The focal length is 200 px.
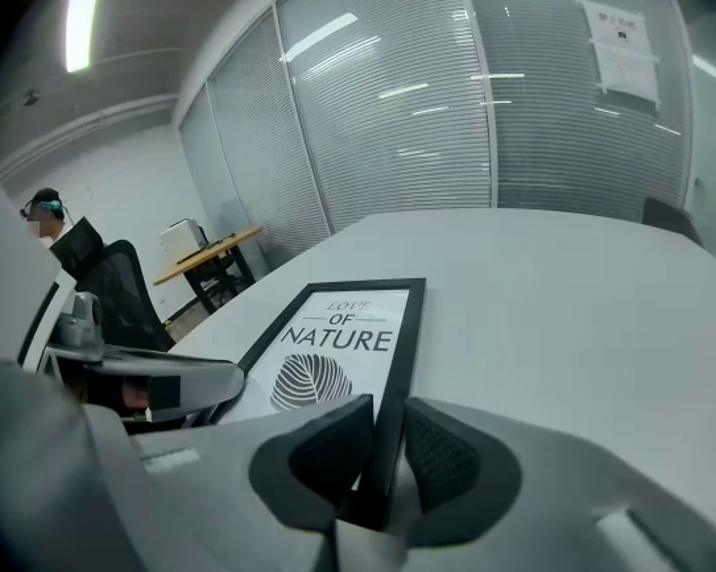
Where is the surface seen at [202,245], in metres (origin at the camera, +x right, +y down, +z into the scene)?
(-1.383, -0.369, 1.566)

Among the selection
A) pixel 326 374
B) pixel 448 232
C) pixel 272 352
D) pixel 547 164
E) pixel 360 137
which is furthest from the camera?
pixel 360 137

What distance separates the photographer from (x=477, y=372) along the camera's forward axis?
11.5 centimetres

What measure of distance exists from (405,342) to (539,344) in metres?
0.11

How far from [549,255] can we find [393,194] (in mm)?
1063

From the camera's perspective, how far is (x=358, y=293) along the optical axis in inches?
8.19

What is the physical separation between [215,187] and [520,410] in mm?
3050

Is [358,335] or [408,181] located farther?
[408,181]

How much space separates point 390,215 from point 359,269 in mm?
361

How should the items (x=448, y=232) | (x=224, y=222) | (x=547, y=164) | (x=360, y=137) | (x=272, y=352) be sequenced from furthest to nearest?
(x=224, y=222) > (x=360, y=137) > (x=547, y=164) > (x=448, y=232) > (x=272, y=352)

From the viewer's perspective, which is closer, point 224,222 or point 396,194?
point 396,194

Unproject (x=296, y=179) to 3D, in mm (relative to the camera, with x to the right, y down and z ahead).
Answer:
(-492, -825, 1462)

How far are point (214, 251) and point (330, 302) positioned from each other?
139.9cm

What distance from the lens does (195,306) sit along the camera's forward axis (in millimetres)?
2524

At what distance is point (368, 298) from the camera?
0.639 feet

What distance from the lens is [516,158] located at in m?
0.69

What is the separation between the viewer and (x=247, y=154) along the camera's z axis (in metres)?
1.57

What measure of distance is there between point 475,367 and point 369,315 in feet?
0.31

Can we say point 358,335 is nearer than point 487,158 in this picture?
Yes

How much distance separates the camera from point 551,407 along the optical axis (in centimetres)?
7.4

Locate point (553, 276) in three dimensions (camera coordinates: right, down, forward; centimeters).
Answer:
(22.7, -1.6, 17.2)

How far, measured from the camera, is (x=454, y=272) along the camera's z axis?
0.759ft

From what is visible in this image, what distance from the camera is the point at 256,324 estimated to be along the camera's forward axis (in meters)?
0.25
